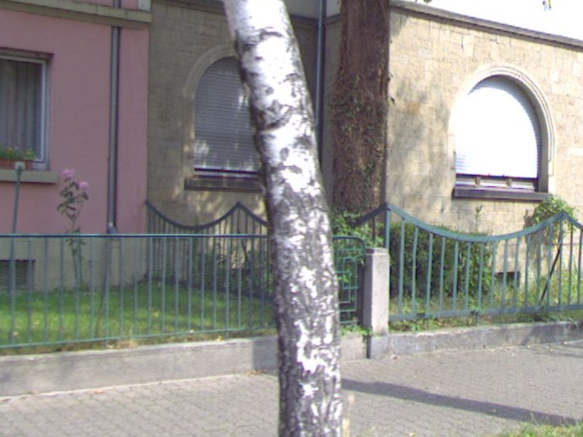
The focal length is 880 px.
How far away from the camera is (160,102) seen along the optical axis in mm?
13538

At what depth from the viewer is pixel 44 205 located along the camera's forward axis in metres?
12.7

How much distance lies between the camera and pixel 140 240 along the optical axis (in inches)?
278

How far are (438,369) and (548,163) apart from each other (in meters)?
8.25

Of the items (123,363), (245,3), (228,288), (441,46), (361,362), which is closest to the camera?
(245,3)

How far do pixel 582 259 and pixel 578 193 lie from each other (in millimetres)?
1168

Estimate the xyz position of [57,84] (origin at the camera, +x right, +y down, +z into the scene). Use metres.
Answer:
(-3.19, -1.79, 12.73)

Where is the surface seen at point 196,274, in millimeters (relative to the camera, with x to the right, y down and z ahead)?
(-1423, 820, 13802)

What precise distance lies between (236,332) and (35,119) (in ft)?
20.9

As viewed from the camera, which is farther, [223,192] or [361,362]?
[223,192]

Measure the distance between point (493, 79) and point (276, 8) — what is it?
1135 cm

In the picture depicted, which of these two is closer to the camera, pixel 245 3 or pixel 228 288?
pixel 245 3

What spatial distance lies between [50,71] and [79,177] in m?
1.45

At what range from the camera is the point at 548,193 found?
15139 millimetres

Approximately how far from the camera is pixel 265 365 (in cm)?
761

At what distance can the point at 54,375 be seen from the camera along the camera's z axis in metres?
6.72

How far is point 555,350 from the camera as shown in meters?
9.06

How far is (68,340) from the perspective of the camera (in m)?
7.54

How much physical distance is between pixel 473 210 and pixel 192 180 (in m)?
4.54

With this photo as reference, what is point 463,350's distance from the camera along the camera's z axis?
876cm

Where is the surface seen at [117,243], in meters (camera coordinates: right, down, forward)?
(-1.32, 0.19, 7.02)

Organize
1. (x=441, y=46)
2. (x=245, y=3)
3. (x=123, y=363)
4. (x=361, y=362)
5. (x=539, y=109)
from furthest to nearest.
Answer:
(x=539, y=109) → (x=441, y=46) → (x=361, y=362) → (x=123, y=363) → (x=245, y=3)

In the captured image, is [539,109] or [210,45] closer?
[210,45]
